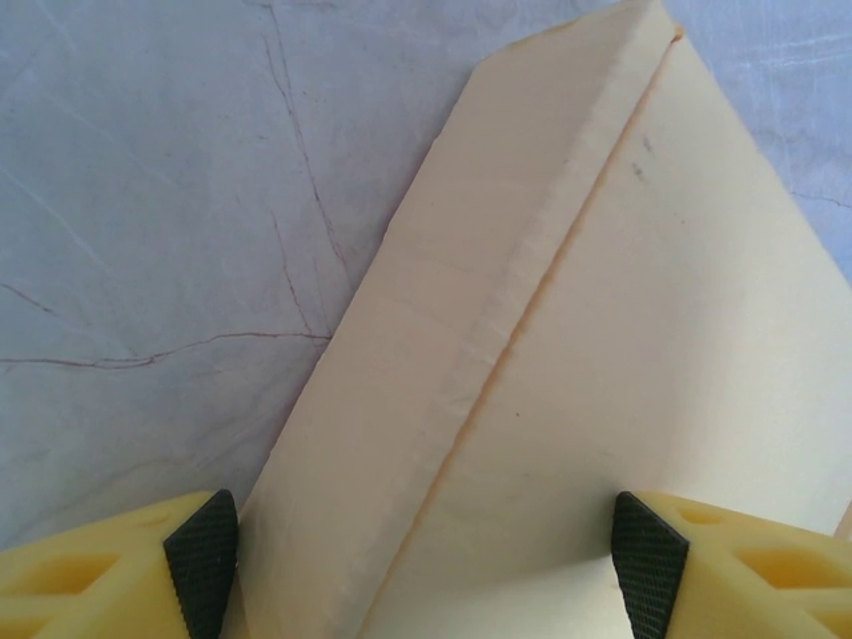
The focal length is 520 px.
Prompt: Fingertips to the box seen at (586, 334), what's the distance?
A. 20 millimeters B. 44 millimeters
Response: B

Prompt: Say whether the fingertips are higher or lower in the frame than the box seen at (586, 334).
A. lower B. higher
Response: A

